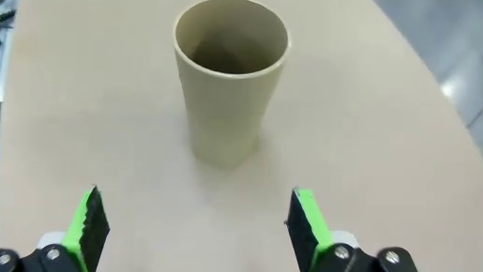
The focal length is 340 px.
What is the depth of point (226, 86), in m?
0.224
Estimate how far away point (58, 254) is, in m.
0.090
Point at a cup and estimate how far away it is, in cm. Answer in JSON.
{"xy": [230, 39], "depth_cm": 29.7}
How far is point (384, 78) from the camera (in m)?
0.416
